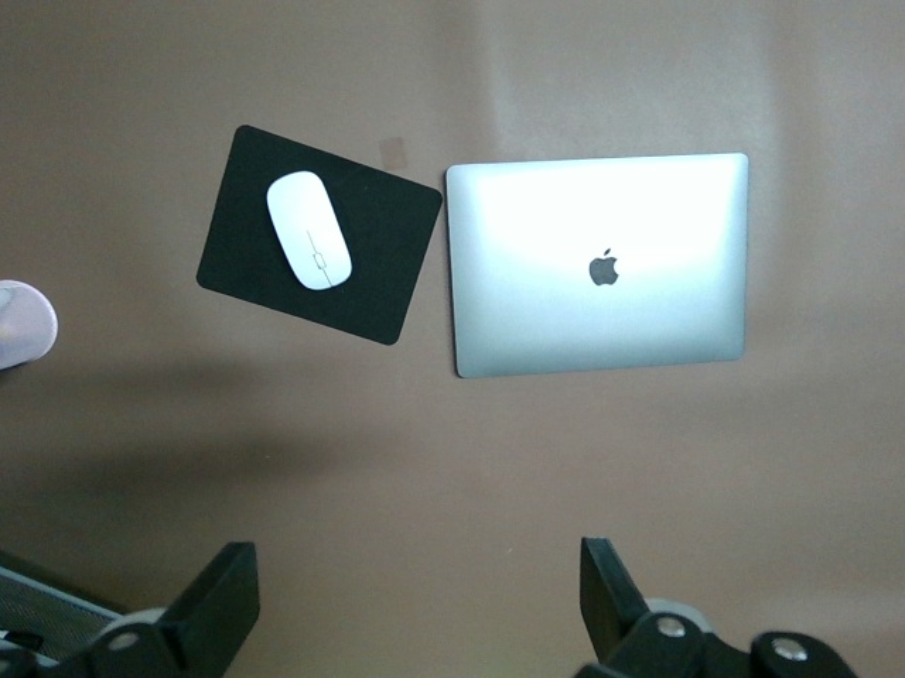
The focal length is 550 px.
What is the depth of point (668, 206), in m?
0.547
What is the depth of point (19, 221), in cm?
52.1
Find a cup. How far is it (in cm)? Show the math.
Location: (30, 325)
Edge pixels: (28, 286), (28, 360)
Apparent size = 360 − 286 = 74 px
True size ≈ 7.3 cm
Distance from the camera = focal length × true size / apparent size = 550 × 7.3 / 74 = 54.3 cm
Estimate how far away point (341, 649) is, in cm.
61.3
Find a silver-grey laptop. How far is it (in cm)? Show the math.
Location: (596, 264)
Edge pixels: (451, 271), (745, 259)
Apparent size = √((745 − 451)² + (271 − 259)²) = 294 px
True size ≈ 30.3 cm
Distance from the camera = focal length × true size / apparent size = 550 × 30.3 / 294 = 56.7 cm
